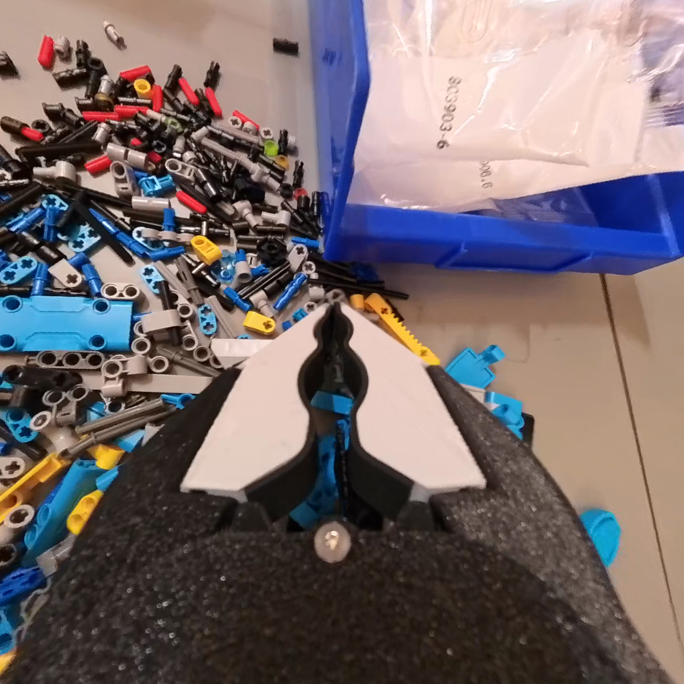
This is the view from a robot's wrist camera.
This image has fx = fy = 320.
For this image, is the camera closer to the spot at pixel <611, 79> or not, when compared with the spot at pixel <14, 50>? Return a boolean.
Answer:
True
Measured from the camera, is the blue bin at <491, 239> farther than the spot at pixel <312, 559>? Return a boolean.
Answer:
True
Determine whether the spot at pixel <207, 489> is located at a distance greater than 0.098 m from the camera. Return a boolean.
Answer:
False
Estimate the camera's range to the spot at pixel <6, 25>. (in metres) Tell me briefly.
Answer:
I'd say 0.158 m.
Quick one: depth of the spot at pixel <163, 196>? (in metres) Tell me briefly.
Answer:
0.163 m.
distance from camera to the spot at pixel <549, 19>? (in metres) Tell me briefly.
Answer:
The camera is 0.129 m from the spot at pixel <549, 19>.
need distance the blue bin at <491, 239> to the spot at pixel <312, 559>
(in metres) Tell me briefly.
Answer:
approx 0.150 m
